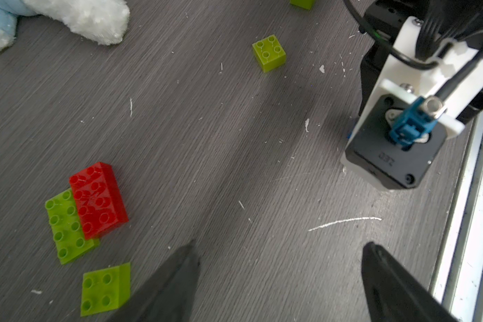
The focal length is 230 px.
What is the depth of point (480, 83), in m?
0.122
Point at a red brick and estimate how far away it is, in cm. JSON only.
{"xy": [98, 200], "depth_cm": 22.8}
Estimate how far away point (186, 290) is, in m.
0.086
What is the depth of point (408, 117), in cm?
9.4
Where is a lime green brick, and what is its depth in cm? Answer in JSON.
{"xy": [64, 234], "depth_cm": 22.5}
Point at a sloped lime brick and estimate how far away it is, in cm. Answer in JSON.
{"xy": [106, 288], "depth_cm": 20.6}
